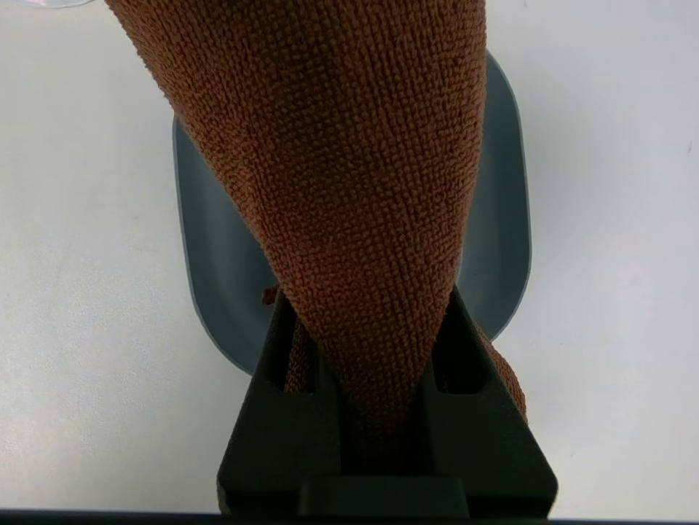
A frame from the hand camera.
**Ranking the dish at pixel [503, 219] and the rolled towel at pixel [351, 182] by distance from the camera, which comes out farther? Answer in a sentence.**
That's the dish.

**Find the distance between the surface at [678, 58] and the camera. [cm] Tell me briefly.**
26.0 cm.

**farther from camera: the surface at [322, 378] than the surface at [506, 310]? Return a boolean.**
False

